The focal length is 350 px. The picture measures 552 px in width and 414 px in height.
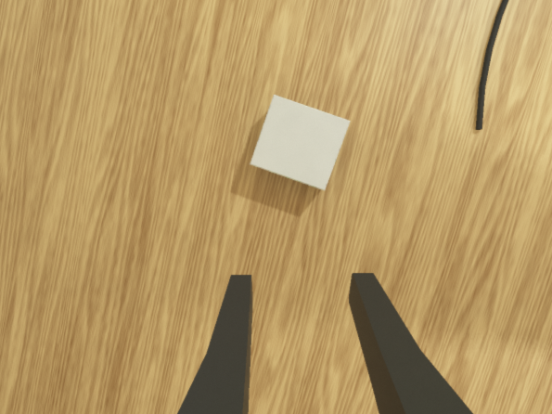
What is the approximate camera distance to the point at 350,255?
29.8 centimetres

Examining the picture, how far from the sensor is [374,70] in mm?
284

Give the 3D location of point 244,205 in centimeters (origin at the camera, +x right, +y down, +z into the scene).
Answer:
(-2.7, -0.1, 29.9)

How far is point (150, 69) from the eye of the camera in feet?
0.963

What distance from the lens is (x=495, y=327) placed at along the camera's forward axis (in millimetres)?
296

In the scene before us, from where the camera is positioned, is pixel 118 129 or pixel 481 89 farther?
pixel 118 129

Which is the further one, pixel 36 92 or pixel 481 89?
pixel 36 92

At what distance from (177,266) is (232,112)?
142 mm

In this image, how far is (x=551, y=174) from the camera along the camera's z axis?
284mm

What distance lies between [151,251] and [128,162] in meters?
0.080

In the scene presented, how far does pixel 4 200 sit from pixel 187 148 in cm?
17.5

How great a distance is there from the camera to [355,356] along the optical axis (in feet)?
1.001

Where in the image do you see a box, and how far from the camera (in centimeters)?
(300, 142), 26.3 centimeters

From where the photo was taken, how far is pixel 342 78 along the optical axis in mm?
286

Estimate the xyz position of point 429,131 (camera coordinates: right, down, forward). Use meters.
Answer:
(0.124, -0.061, 0.286)

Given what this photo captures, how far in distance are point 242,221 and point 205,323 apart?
3.86 inches

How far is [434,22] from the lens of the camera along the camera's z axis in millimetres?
279
